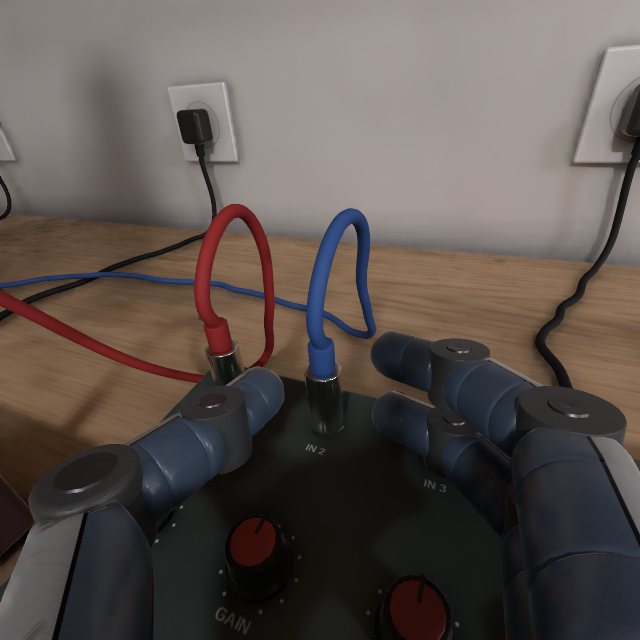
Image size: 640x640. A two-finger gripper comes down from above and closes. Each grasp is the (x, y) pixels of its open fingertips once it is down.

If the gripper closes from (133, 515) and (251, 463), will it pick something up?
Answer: No

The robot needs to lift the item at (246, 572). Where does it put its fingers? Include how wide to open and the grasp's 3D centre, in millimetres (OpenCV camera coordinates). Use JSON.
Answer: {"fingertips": [[189, 602], [322, 527]], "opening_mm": 40, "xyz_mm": [-17, 69, 103]}

